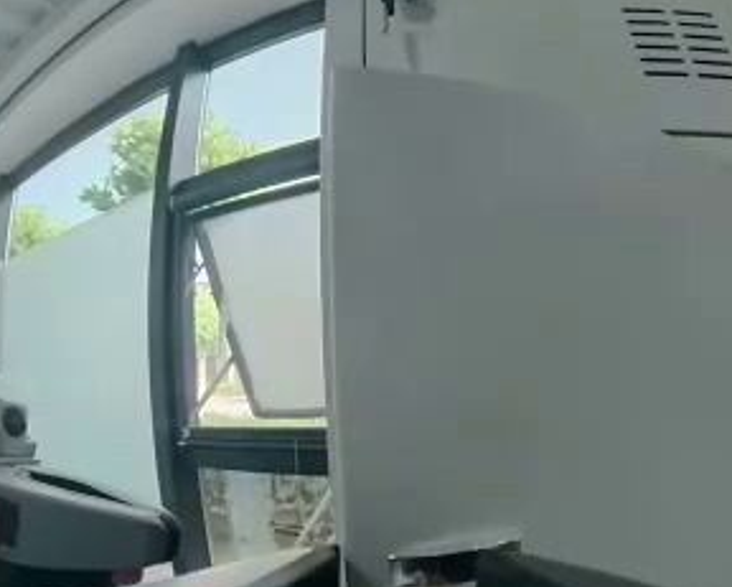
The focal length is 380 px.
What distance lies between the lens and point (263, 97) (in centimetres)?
136.2

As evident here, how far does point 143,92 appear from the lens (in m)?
1.562

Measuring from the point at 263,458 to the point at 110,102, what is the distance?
5.880ft

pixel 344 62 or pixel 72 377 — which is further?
pixel 72 377

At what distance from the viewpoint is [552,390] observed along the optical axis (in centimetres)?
10.2

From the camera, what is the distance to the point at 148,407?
1.224m

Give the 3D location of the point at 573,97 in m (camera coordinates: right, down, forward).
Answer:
(0.117, -0.120, 0.201)

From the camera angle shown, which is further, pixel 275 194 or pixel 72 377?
pixel 72 377

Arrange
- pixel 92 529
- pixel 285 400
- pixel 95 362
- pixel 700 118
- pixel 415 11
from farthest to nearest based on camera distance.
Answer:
pixel 95 362
pixel 285 400
pixel 415 11
pixel 700 118
pixel 92 529

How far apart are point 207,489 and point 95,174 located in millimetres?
1485

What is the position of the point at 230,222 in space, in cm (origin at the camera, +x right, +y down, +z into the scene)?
(-47.3, -25.4, 134.1)

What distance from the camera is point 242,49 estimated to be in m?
1.445

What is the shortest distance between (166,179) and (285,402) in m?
0.872

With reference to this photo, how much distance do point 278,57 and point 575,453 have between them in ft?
5.398

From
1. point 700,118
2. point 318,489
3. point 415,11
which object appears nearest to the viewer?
point 700,118

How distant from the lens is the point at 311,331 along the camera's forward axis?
1.202 meters

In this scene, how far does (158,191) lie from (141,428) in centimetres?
82.2

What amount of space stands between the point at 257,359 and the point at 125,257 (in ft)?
2.233

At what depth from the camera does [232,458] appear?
1.049m

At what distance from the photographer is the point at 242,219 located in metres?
1.321

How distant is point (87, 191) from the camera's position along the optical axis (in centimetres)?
162.7

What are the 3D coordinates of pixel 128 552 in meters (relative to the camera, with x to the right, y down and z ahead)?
(-0.107, 0.106, 0.130)

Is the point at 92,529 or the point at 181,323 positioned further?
the point at 181,323
